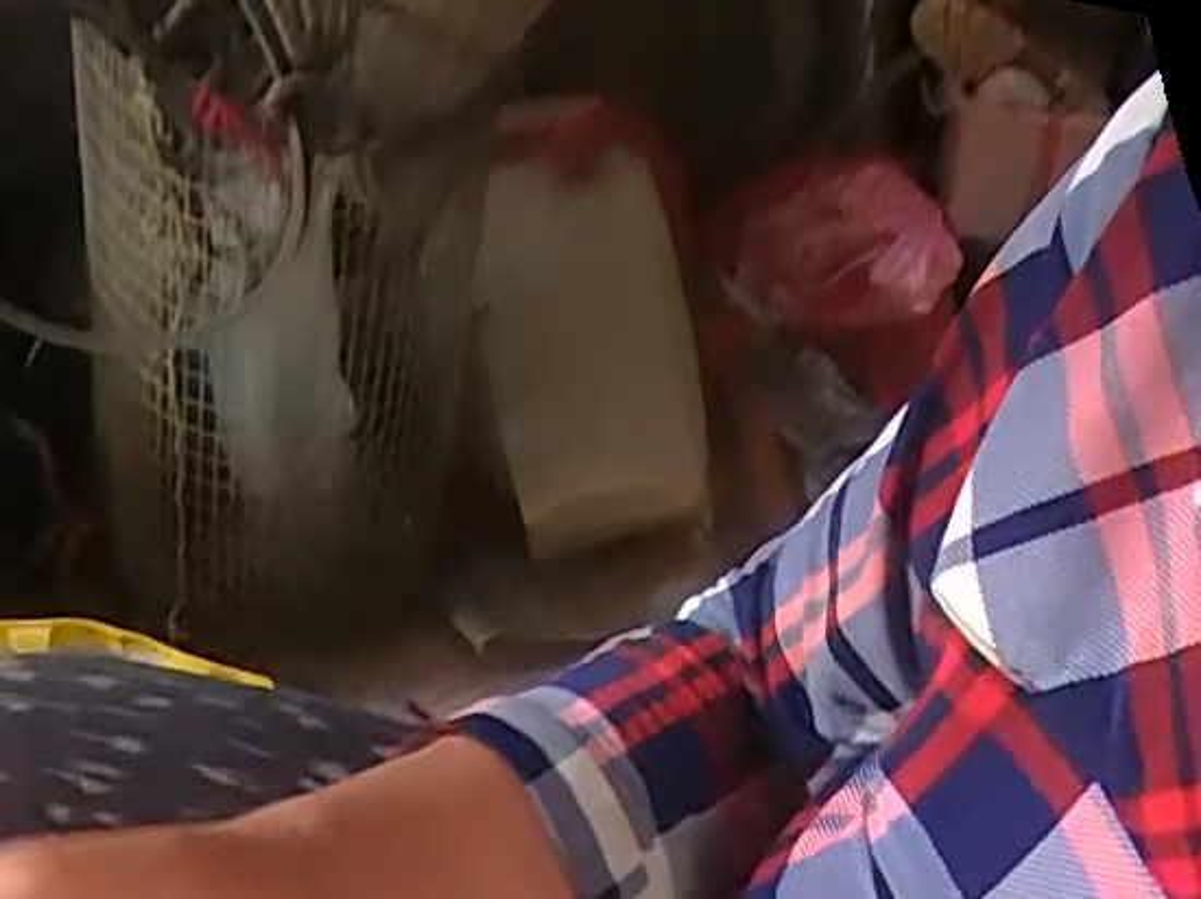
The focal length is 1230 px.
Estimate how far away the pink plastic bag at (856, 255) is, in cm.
140.8
